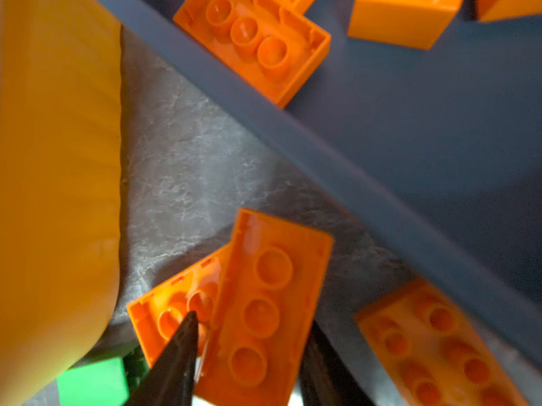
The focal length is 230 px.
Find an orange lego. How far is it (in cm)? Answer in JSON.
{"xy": [440, 365], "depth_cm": 7.7}
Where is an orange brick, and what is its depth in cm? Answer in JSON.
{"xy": [404, 19], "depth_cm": 8.2}
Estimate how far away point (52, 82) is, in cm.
7.8
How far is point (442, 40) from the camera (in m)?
0.090
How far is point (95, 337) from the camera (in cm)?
10.3
